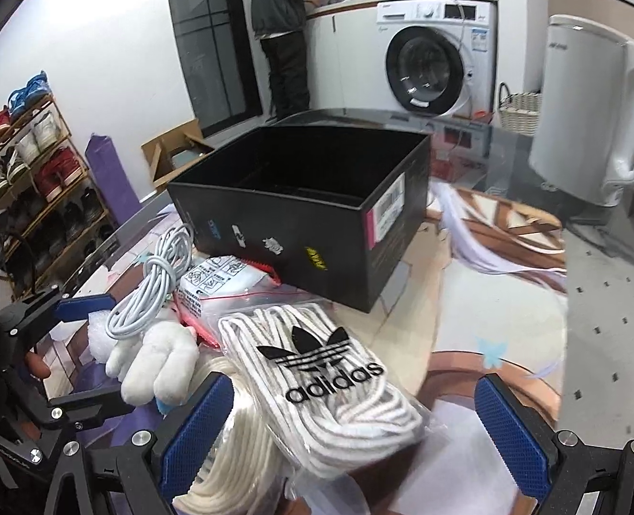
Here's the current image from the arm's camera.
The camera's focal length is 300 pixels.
At what distance from the camera does the open black box at pixel x=302, y=212 appear?
Answer: It's roughly 148 mm from the lens.
Guess how far point x=173, y=445 is from the lens.
Answer: Around 62 mm.
Is point x=240, y=295 farther from the camera than point x=543, y=178, or is it the other way around?
Answer: Point x=543, y=178, I'd say.
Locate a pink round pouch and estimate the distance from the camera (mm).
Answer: I can't tell, because I don't see any pink round pouch.
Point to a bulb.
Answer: No bulb in view, so I can't say.
